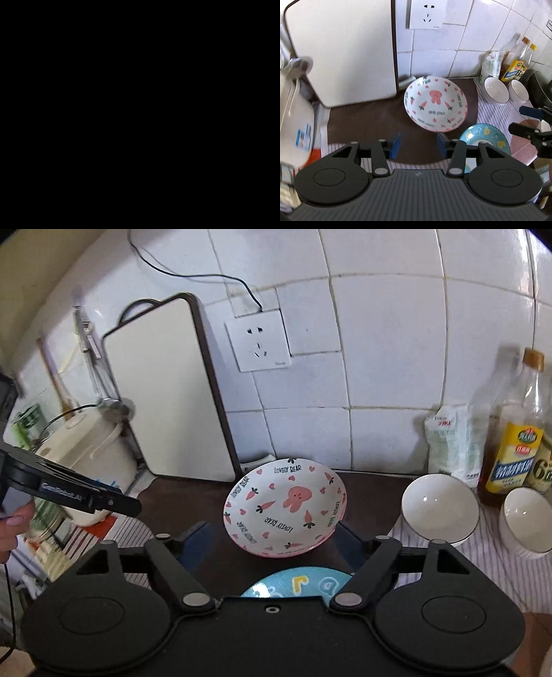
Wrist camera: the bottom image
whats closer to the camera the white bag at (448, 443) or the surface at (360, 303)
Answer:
The surface at (360, 303)
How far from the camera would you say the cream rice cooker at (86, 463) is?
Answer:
0.43 m
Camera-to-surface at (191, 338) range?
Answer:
0.34 m
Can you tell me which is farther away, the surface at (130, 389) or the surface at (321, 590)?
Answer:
The surface at (130, 389)
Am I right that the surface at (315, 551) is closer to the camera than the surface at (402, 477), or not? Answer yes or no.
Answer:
Yes
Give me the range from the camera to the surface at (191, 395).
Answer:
0.41 m
